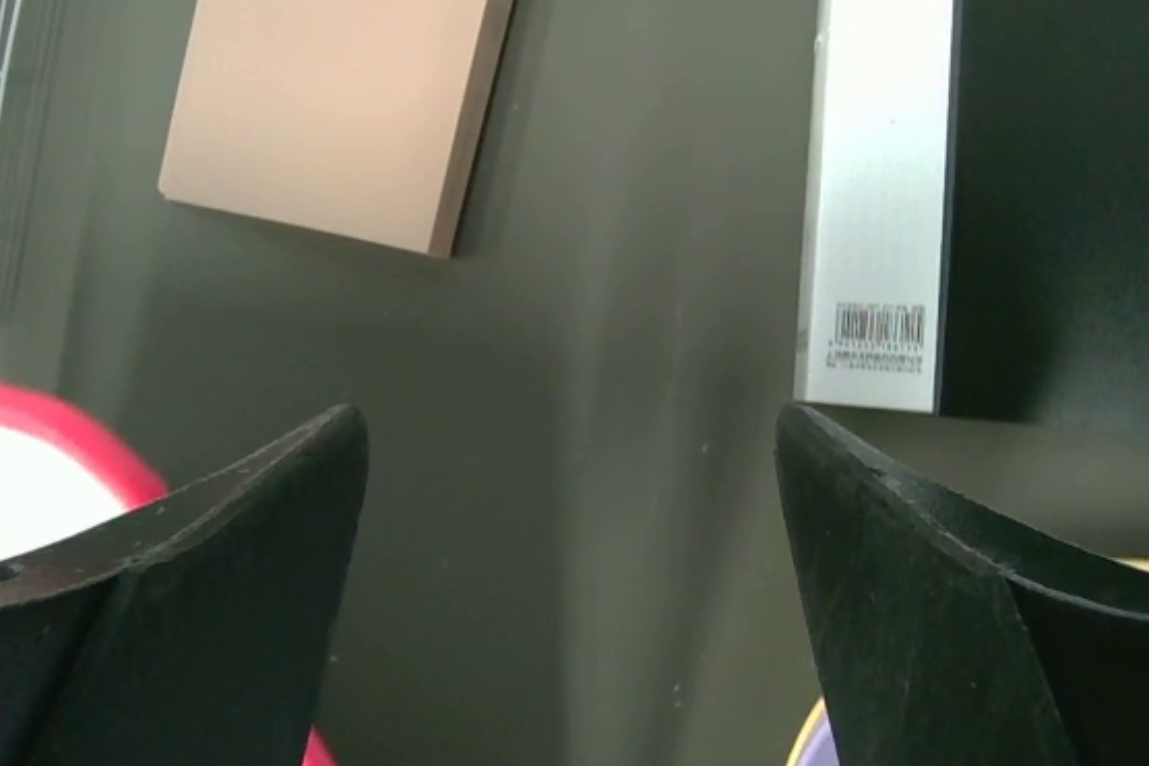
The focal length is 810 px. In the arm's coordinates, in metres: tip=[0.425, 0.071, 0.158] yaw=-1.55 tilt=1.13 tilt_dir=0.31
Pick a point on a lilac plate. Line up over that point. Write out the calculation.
Lilac plate: at (809, 760)
Going straight down, the gripper lands at: (787, 440)
Offset right in the picture ≈ 0.011 m
Offset up in the picture ≈ -0.088 m
Picture right, in the arm's axes = (cos(yaw), sin(yaw)) = (cos(-1.55), sin(-1.55)) = (0.021, -1.000)
Picture up, in the arm's axes = (-sin(yaw), cos(yaw)) = (1.000, 0.021)
Move = offset right × picture right + offset up × picture up = 0.011 × (0.021, -1.000) + (-0.088) × (1.000, 0.021) = (-0.088, -0.013) m
Target = tip + move = (0.425, 0.071) + (-0.088, -0.013) = (0.337, 0.058) m
Length of the move = √((-0.088)² + (-0.013)²) = 0.089 m
Lined up to begin with (within 0.02 m)? 0.089 ≥ 0.02, so no
